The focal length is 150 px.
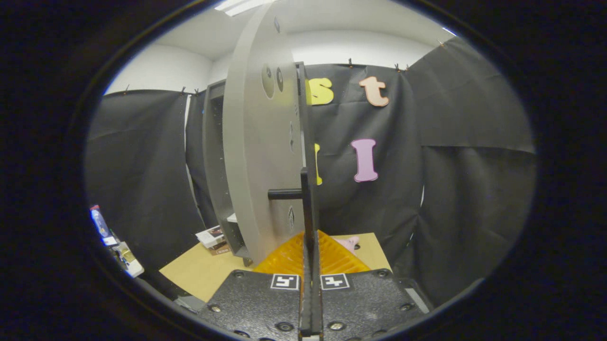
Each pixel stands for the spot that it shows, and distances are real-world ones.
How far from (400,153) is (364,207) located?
48.8 cm

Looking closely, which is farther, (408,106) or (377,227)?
(377,227)

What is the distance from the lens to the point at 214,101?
1.517 ft

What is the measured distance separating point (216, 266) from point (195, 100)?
1.55 meters

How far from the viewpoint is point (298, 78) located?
15.79 inches

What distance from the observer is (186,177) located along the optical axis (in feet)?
3.24

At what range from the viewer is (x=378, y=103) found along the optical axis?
0.84 m

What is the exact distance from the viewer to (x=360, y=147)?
3.028 ft

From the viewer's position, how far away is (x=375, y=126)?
881 millimetres

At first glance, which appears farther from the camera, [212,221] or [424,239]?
[212,221]

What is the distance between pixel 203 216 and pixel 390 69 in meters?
2.11

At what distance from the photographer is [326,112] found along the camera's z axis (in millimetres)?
905

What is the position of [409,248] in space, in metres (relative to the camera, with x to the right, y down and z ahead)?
(0.862, 0.743, 0.922)

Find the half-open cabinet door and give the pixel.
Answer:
[261,157]

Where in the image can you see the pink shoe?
[350, 243]

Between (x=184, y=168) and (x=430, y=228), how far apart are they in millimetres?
1958

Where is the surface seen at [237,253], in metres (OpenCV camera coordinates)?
(-0.329, 0.431, 0.559)

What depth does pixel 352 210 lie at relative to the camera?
100.0 cm

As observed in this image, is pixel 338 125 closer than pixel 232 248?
No
